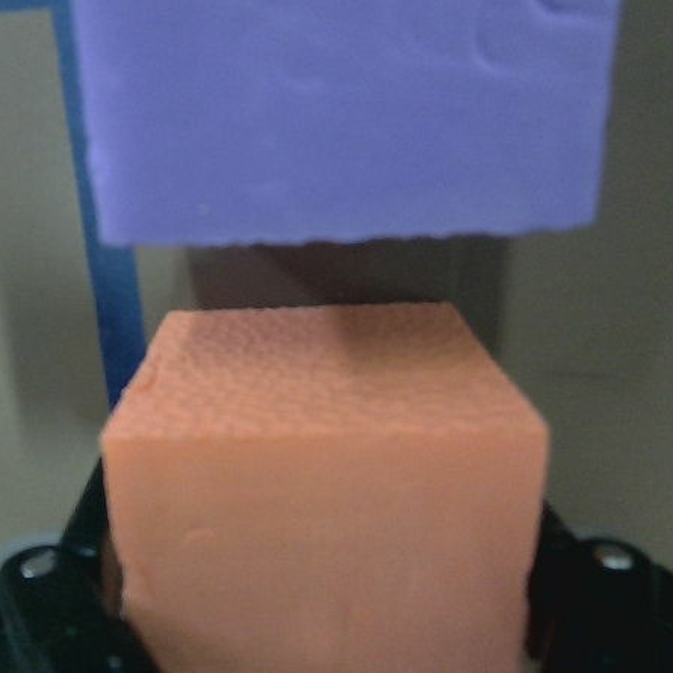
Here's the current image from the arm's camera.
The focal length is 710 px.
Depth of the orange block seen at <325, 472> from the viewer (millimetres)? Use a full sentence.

Measured from the camera, the orange block seen at <325, 472> is 99 mm away.

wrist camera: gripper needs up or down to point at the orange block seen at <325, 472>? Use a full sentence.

In my own camera frame, to point at the orange block seen at <325, 472> I have to go up.

